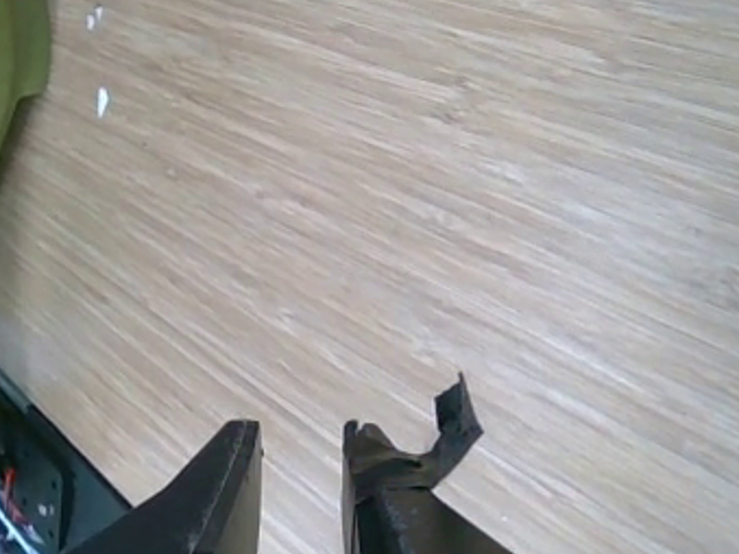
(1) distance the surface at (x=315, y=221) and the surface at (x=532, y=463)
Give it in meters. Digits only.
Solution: 0.130
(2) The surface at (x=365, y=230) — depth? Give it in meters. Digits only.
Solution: 0.329
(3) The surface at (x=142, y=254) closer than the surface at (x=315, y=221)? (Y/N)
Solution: N
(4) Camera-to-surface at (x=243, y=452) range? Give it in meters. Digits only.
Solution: 0.120
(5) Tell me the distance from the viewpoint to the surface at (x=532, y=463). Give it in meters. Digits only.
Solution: 0.288
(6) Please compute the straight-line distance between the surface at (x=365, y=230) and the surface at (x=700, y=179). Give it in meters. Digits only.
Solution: 0.129
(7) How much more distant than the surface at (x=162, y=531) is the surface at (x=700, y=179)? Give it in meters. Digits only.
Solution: 0.150
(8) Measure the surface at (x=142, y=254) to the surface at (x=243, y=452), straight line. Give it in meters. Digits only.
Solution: 0.342
